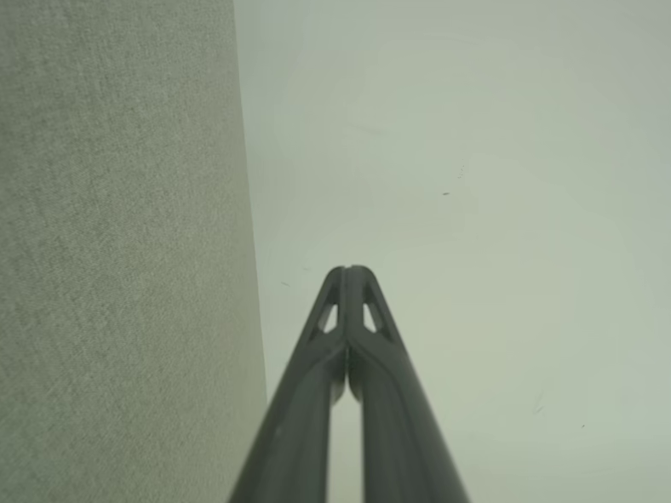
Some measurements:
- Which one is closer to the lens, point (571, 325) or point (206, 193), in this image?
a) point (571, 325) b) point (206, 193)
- b
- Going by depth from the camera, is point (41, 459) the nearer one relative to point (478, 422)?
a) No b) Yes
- b
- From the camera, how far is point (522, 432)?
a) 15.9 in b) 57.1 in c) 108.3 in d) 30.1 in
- d
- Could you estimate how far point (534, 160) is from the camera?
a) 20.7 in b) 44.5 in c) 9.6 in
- a
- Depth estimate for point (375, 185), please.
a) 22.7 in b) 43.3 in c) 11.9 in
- a
